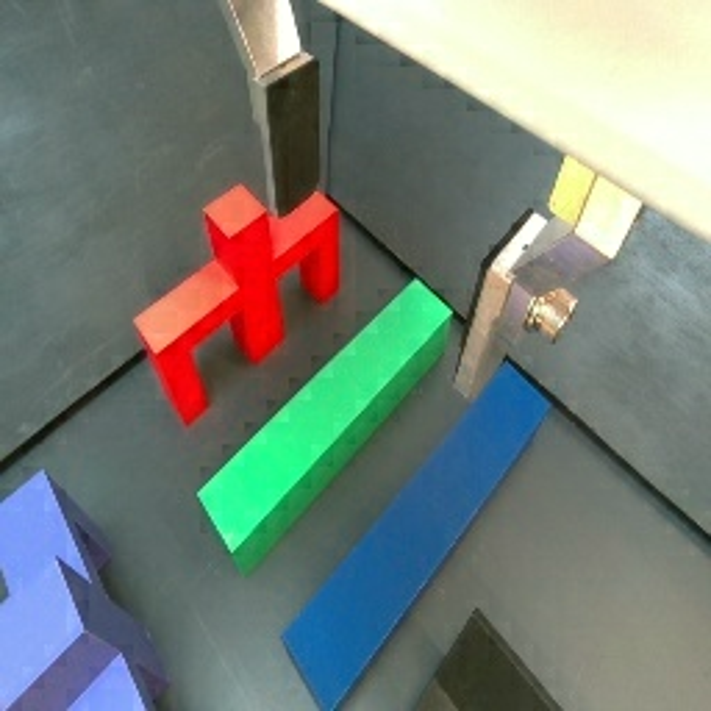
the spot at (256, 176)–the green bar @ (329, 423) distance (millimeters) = 205
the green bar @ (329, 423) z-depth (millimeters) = 281
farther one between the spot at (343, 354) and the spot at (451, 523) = spot at (343, 354)
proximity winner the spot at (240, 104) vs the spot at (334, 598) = spot at (334, 598)
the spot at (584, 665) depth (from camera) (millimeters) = 250
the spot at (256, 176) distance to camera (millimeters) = 394
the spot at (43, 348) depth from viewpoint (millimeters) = 307
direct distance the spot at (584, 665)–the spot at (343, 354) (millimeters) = 204
